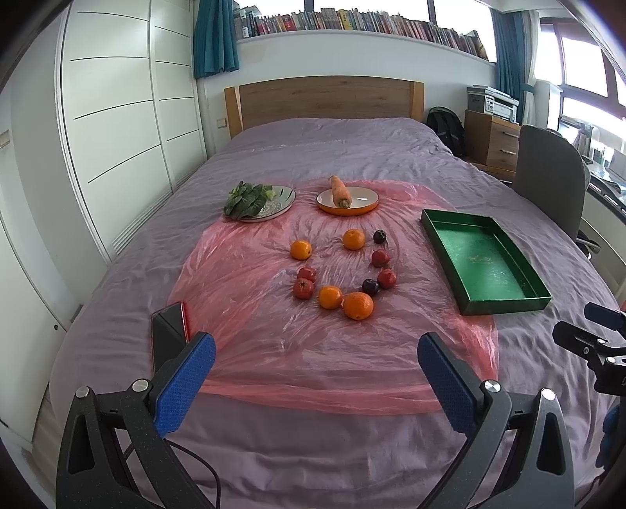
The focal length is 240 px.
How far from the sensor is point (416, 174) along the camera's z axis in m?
0.83

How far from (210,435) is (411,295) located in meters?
0.35

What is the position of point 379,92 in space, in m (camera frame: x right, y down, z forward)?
(0.495, -1.308, 1.444)

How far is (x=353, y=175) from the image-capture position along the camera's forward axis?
32.08 inches

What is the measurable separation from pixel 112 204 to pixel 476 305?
1300mm

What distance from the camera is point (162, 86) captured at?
96.1 centimetres

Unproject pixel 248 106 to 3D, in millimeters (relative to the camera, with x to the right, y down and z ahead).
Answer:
(-511, -1224, 1518)

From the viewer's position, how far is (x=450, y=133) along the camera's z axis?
1.45 m

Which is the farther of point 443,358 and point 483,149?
point 483,149

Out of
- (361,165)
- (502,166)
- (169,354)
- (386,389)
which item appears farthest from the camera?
(502,166)

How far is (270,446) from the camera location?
0.702 feet

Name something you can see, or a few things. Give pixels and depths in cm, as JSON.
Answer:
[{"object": "orange-rimmed plate", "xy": [366, 205], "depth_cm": 62.3}, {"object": "bed", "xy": [352, 148], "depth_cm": 110.7}, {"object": "biggest orange", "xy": [358, 305], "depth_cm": 34.3}, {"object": "patterned plate", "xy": [284, 195], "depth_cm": 70.4}, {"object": "carrot", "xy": [339, 190], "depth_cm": 61.0}, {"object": "pink plastic sheet", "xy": [250, 337], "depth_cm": 32.8}]

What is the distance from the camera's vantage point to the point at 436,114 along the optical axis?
1.47 meters

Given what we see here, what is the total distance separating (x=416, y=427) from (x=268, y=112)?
1965 mm

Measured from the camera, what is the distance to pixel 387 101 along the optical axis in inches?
58.29

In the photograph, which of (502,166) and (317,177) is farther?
(502,166)

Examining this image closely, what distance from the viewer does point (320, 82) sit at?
1416 mm

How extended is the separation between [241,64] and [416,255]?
193.8 cm
